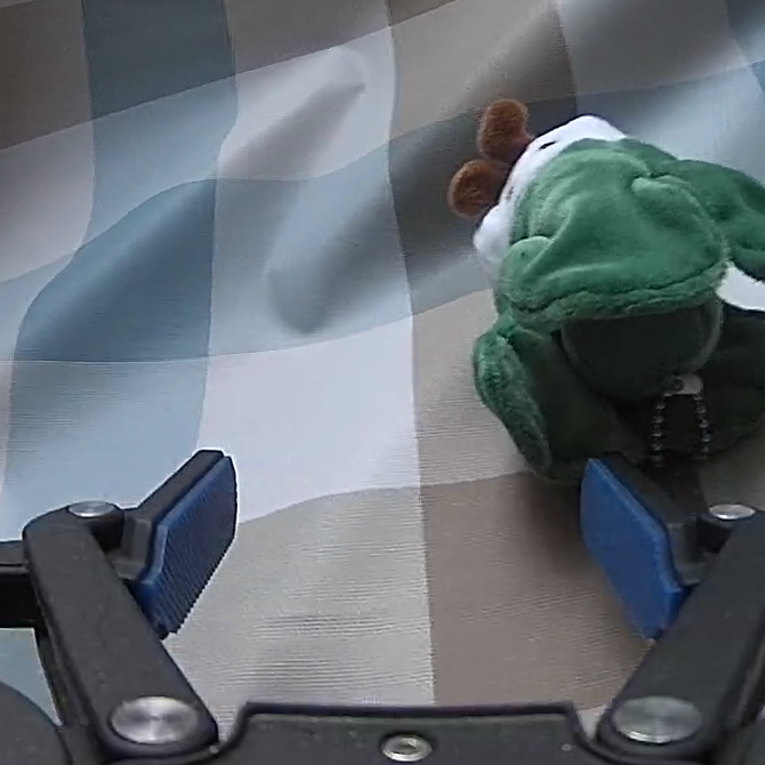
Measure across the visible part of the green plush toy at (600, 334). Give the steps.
Physical size ≈ 7.4 cm
Edges: (547, 476), (668, 153)
Apparent size = √((668 − 547)² + (476 − 153)²) = 345 px
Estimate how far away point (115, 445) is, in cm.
22.5
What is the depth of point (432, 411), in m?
0.209
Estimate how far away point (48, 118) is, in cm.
32.2
